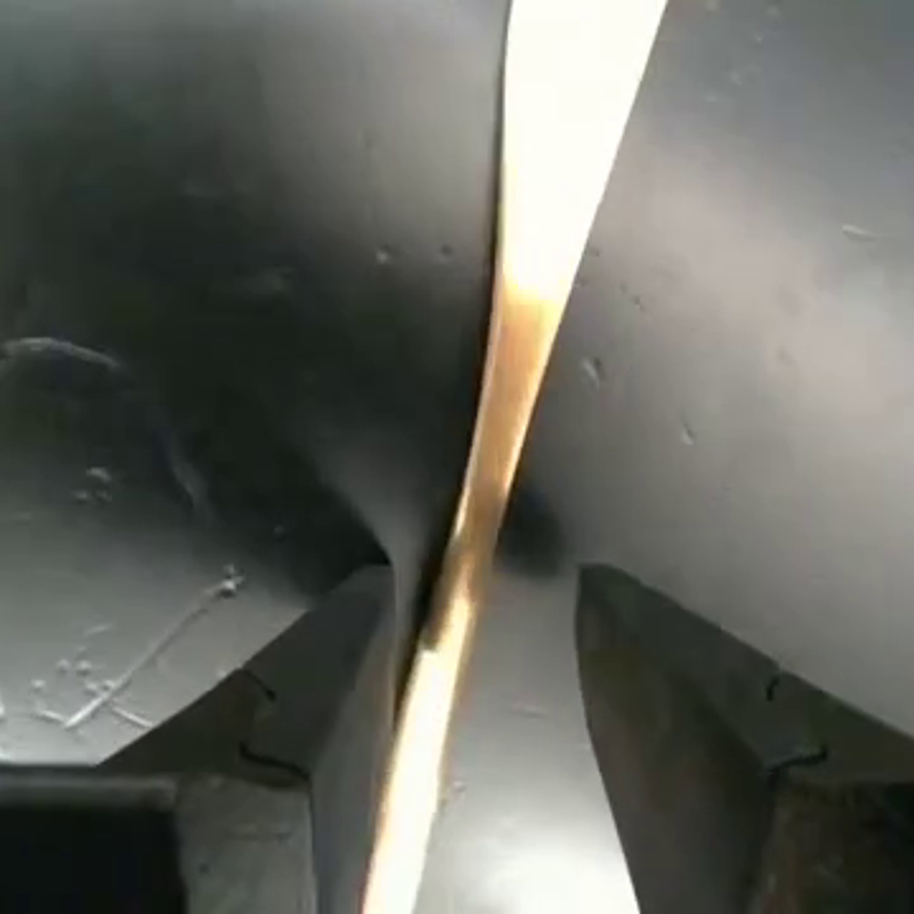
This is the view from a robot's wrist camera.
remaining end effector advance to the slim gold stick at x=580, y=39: 6 millimetres
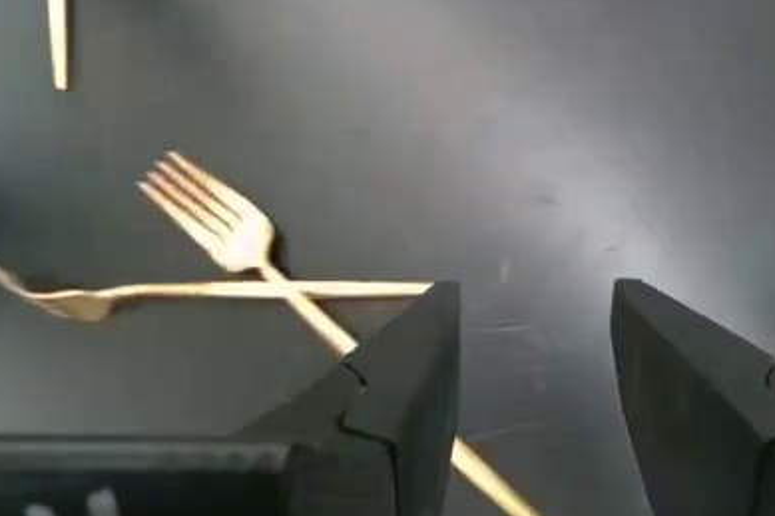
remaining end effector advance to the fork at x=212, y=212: 183 millimetres
